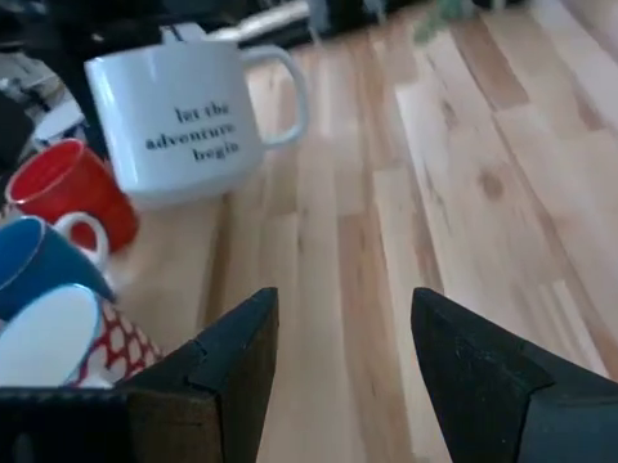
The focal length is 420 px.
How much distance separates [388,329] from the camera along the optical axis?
0.338m

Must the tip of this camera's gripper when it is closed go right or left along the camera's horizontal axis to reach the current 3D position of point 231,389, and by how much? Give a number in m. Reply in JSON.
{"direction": "left", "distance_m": 0.023}

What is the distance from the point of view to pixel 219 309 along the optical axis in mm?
417

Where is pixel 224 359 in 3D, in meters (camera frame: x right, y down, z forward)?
(-0.014, 0.021, 0.068)

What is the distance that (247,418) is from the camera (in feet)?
0.246

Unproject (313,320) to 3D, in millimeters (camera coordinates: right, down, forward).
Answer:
(4, 79, 369)

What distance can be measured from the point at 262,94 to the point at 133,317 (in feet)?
1.338

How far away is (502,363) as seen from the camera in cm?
6.6

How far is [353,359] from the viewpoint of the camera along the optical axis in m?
0.334

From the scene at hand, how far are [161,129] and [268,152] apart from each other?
31.4cm

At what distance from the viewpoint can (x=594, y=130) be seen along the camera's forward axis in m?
0.384

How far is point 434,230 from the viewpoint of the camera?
1.250ft

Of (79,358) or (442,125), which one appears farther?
(442,125)

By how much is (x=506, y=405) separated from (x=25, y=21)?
1.081 feet

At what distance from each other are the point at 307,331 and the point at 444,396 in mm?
286

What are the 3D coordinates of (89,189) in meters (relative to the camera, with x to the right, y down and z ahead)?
(-0.212, -0.040, 0.402)

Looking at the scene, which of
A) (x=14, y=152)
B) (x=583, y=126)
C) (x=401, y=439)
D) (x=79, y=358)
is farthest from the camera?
(x=14, y=152)

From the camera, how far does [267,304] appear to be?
93mm

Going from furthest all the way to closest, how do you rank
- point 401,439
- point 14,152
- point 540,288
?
point 14,152 → point 540,288 → point 401,439

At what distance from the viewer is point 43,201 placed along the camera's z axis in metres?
0.382

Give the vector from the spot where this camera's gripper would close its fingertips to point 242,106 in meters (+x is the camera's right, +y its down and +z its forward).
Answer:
(-0.053, -0.099, 0.155)

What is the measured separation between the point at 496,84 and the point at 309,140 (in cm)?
22.8

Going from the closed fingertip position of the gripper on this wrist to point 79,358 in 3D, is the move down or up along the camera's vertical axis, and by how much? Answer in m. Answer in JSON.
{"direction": "down", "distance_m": 0.052}

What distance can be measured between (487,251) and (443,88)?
0.799ft

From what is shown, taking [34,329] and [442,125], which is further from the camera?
[442,125]

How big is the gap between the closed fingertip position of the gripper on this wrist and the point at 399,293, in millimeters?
256

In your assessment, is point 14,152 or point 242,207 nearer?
point 242,207
